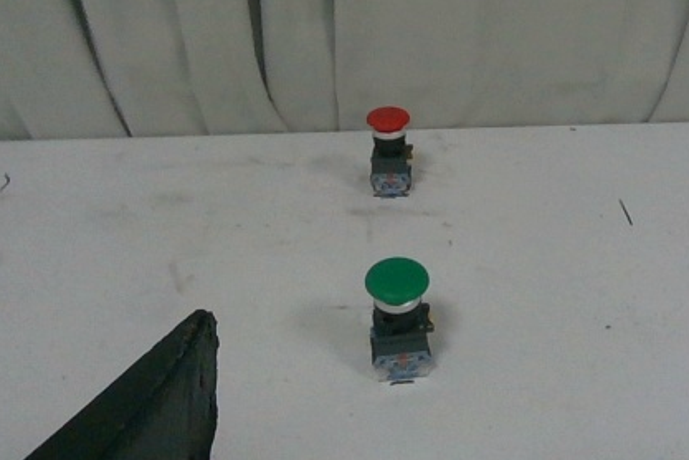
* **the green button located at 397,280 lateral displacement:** left 0.6 inches
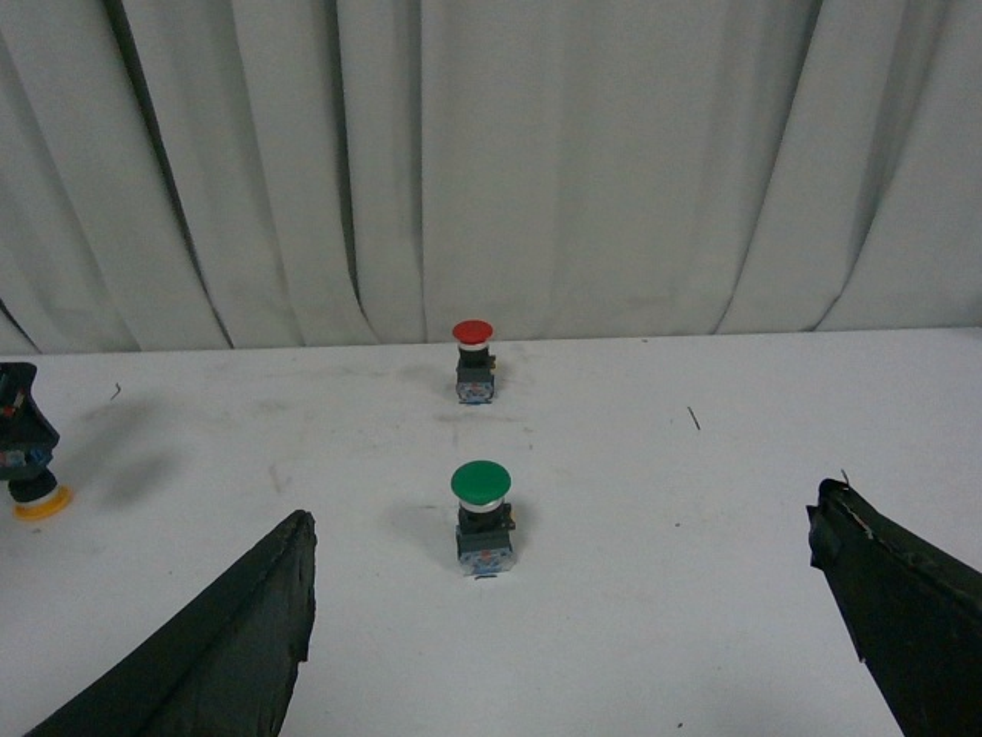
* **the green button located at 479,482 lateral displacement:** left 0.7 inches
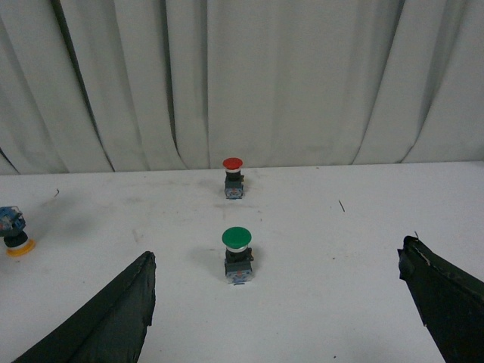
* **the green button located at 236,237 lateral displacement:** left 0.7 inches
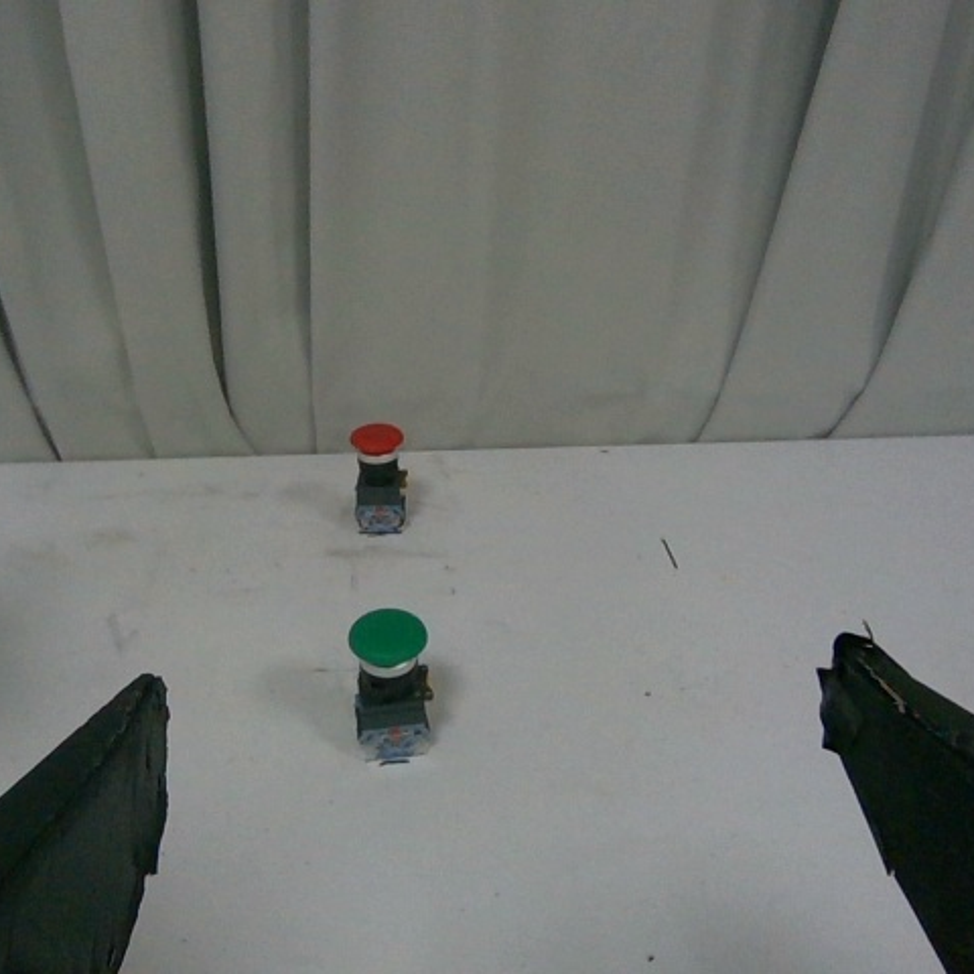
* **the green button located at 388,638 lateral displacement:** left 0.6 inches
